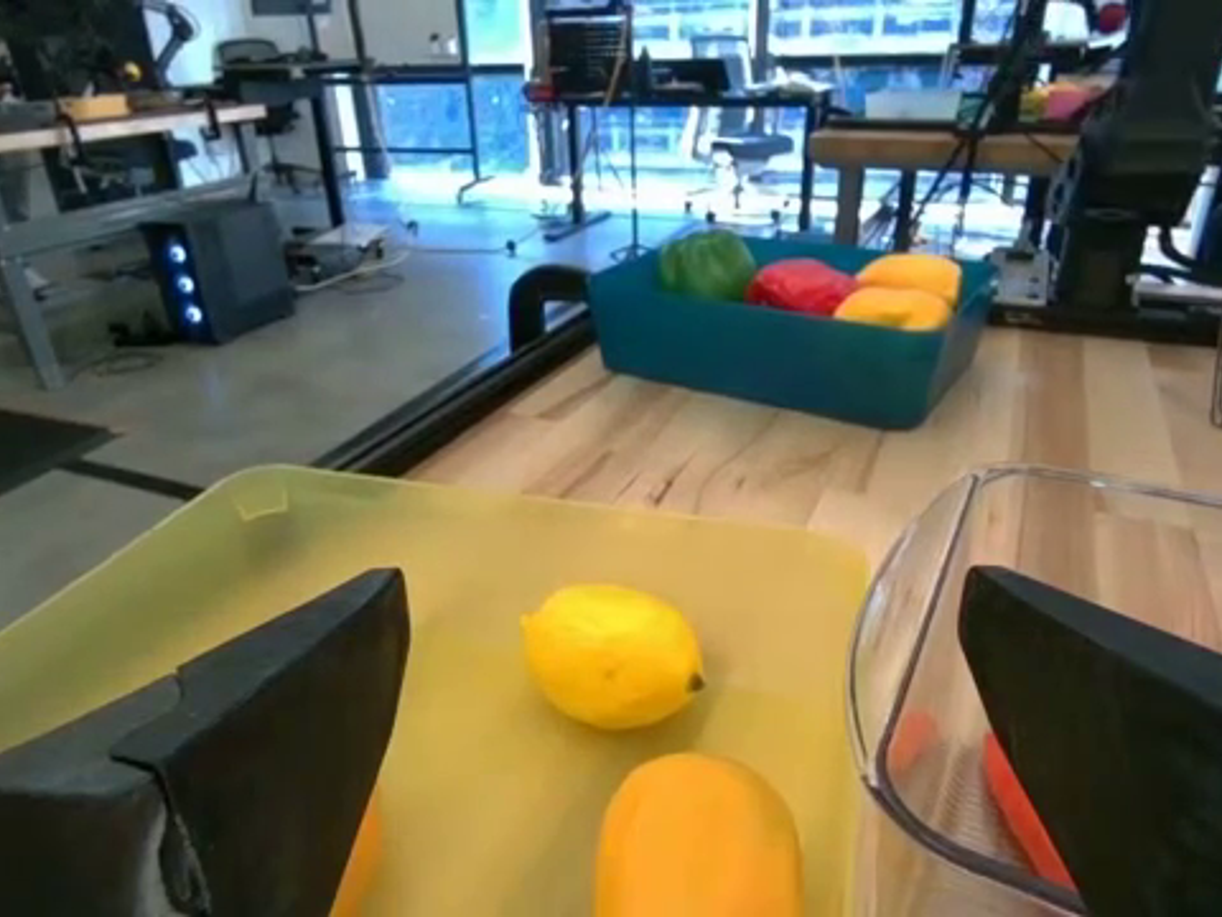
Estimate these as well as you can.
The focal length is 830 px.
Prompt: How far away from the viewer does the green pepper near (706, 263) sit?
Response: 23.9 inches

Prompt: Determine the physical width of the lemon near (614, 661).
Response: 2.3 inches

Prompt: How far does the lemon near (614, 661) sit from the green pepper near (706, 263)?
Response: 15.8 inches

